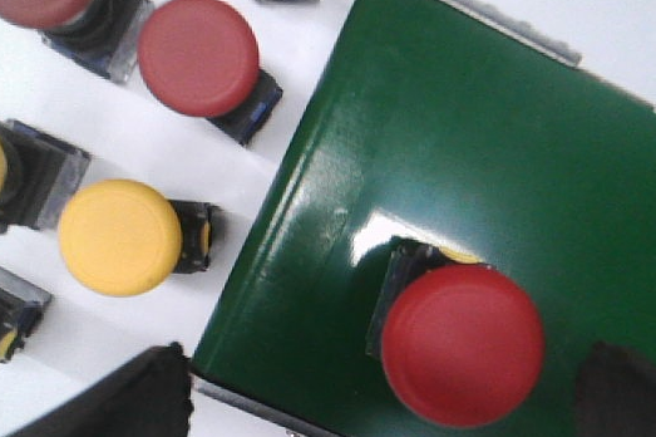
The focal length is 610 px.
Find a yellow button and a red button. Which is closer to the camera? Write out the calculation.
Yellow button: pixel (118, 227), depth ≈ 20.1 cm
Red button: pixel (462, 334), depth ≈ 14.7 cm
Comparison: 14.7 < 20.1
Closer: red button
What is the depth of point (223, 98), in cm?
20.1
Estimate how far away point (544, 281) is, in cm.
22.3
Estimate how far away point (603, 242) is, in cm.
22.4
